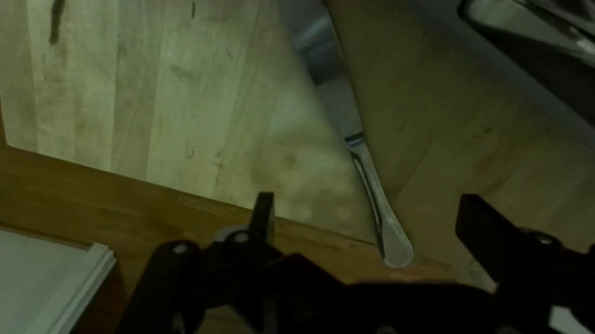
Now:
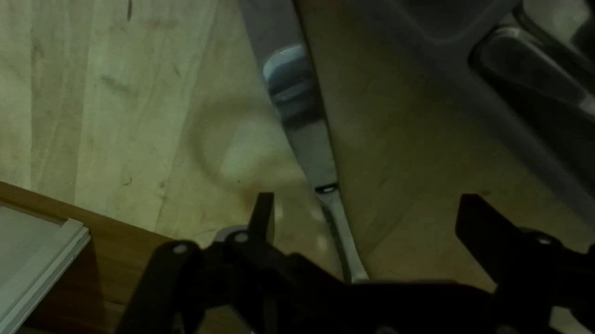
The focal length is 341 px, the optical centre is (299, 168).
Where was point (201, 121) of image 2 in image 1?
[249, 94]
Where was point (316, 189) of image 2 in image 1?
[346, 139]
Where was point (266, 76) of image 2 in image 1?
[298, 49]
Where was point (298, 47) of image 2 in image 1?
[323, 20]
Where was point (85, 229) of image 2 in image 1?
[111, 252]
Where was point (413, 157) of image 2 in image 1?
[424, 105]
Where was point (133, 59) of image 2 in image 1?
[196, 49]
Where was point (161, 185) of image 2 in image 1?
[218, 155]
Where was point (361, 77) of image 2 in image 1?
[375, 42]
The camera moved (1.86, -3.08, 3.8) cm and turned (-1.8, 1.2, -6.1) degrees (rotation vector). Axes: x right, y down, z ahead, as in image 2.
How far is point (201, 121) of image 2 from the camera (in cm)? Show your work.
In image 1: (249, 94)
Lens distortion: small
Without the rotation = (249, 94) rotated by (1.8, -1.2, 6.1) degrees = (250, 77)
Disparity in x = 250 - 201 = 49 px
Pixels from centre = 250 - 299 = -49 px
Depth = (focal length · move right - pixels from centre · move ahead) / disparity = (341 · 1.86 - (-49) · 3.8) / 49 = (634.26 - (-186.2)) / 49 = 820.46 / 49 = 16.7 cm
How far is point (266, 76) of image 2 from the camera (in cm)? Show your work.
In image 1: (298, 49)
Lens distortion: small
Without the rotation = (298, 49) rotated by (1.8, -1.2, 6.1) degrees = (304, 37)
Disparity in y = 37 - 76 = -39 px
Pixels from centre = 37 - 168 = -131 px
Depth = (focal length · move down - pixels from centre · move ahead) / disparity = (341 · (-3.08) - (-131) · 3.8) / (-39) = (-1050.28 - (-497.8)) / (-39) = -552.48 / (-39) = 14.2 cm
